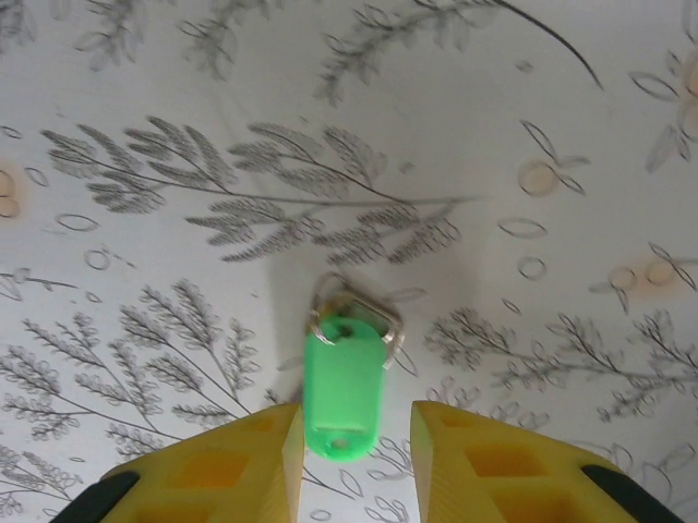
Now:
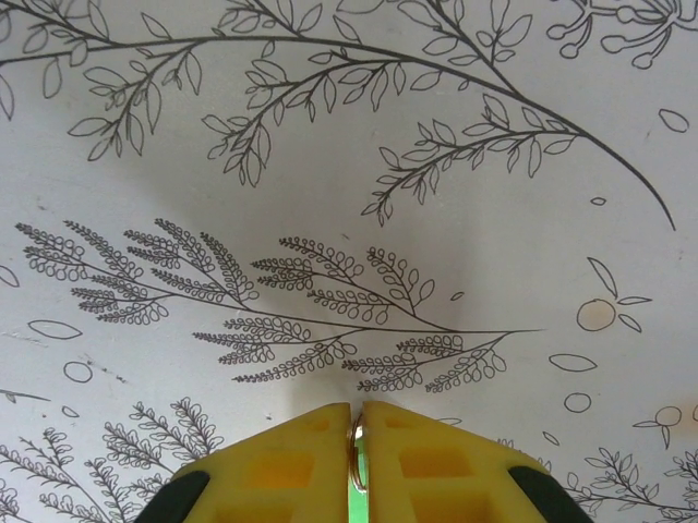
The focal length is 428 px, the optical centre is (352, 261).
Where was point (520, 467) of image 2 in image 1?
on the gripper
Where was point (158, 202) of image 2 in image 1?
[150, 102]
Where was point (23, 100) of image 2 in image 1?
[40, 23]
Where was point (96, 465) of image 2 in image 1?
[117, 347]
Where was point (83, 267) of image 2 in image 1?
[95, 165]
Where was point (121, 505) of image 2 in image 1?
[140, 383]
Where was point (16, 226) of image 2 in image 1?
[42, 132]
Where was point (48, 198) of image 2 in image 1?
[65, 107]
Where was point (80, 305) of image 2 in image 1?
[95, 199]
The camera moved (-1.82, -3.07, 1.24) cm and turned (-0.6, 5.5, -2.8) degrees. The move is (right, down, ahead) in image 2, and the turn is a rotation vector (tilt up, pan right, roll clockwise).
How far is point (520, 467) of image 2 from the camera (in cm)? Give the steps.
In image 1: it moves with the camera, so can't triangulate
Depth by eye: about 6.3 cm
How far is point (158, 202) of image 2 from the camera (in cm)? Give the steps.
In image 1: (150, 102)
Lens distortion: small
Without the rotation = (150, 102) rotated by (0.6, -5.5, 2.8) degrees = (105, 77)
Parallax in y = 77 - 202 = -125 px
Pixels from centre = 77 - 261 = -184 px
Depth = (focal length * move down - pixels from centre * move ahead) / parallax = (428 * (-3.07) - (-184) * 1.24) / (-125) = (-1313.96 - (-228.16)) / (-125) = -1085.8 / (-125) = 8.7 cm
